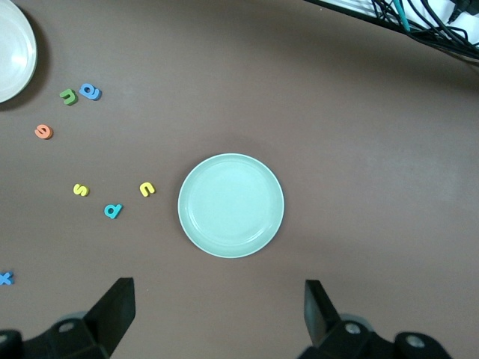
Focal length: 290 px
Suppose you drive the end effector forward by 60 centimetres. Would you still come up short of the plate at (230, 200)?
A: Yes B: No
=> B
